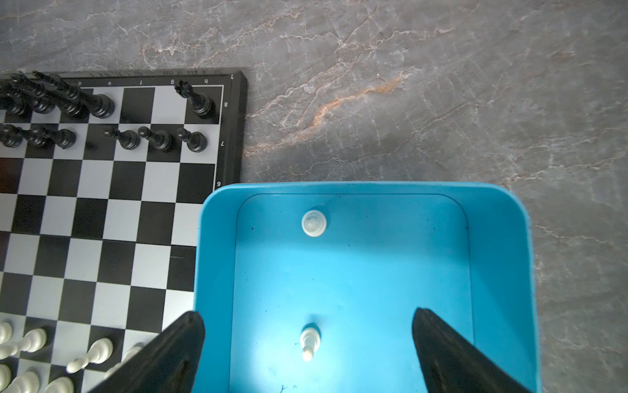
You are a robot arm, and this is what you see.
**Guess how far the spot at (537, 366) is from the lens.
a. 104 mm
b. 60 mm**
a. 104 mm

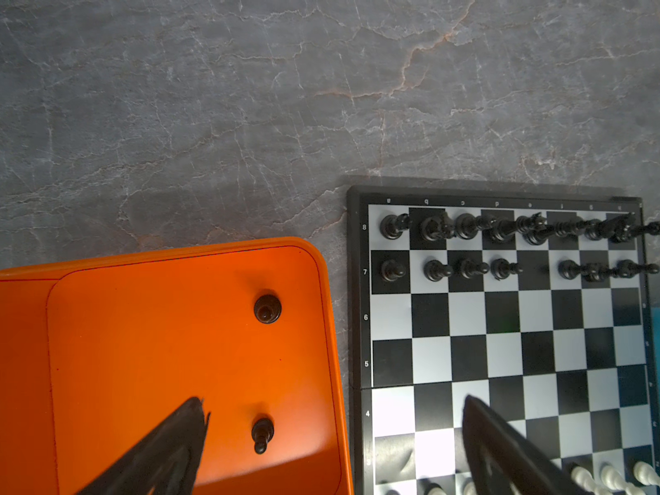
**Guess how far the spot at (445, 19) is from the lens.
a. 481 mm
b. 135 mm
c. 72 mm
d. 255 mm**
d. 255 mm

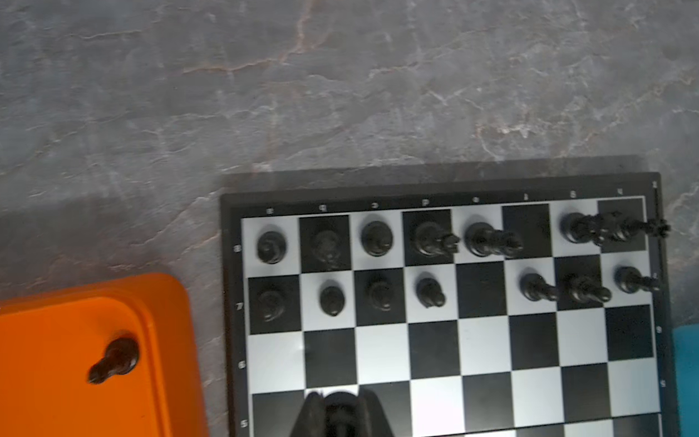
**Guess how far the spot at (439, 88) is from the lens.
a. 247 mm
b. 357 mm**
a. 247 mm

